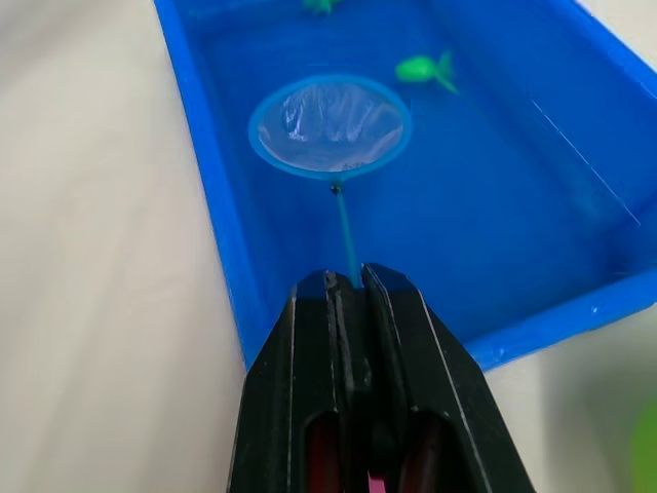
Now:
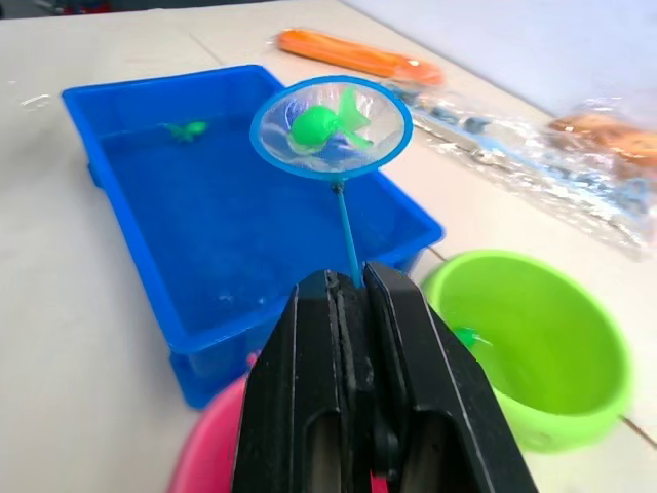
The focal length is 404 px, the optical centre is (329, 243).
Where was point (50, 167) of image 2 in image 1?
[146, 68]
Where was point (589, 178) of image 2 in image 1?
out of view
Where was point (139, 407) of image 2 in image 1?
hidden
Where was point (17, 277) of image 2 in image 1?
[120, 220]
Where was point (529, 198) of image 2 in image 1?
out of view
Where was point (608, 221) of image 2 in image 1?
out of view
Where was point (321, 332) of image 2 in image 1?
on the gripper
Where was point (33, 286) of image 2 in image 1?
[136, 232]
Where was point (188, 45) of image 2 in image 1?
out of view
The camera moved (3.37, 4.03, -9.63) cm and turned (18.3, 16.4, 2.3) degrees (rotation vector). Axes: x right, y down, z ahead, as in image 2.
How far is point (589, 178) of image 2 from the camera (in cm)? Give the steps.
Same point in image 1: out of view, so can't triangulate
Depth by eye ≈ 47.5 cm
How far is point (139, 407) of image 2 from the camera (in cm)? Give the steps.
Same point in image 1: hidden, so can't triangulate
Depth by eye ≈ 24.3 cm
